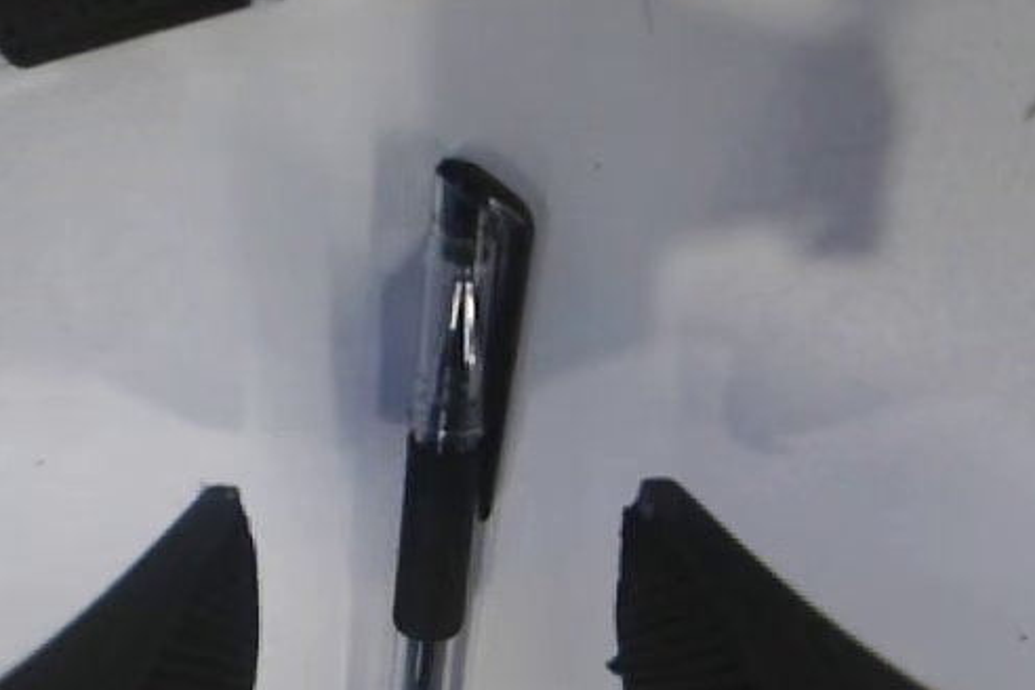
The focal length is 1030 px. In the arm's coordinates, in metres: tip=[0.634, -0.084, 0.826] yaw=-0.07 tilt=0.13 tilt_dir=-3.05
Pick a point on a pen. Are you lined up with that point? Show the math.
Pen: at (457, 402)
Spot straight below the gripper: (444, 427)
Error right in the picture ≈ 0.001 m
Error up in the picture ≈ 0.004 m
Picture right, in the arm's axes = (cos(yaw), sin(yaw)) = (cos(-0.07), sin(-0.07)) = (0.998, -0.070)
Picture up, in the arm's axes = (-sin(yaw), cos(yaw)) = (0.070, 0.998)
Move = error right * picture right + error up * picture up = 0.001 * (0.998, -0.070) + 0.004 * (0.070, 0.998) = (0.001, 0.004) m
Goal = tip + move = (0.634, -0.084) + (0.001, 0.004) = (0.635, -0.080) m
Distance to move = sqrt(0.001^2 + 0.004^2) = 0.004 m
Lined up (within 0.02 m)? 0.004 < 0.02, so yes
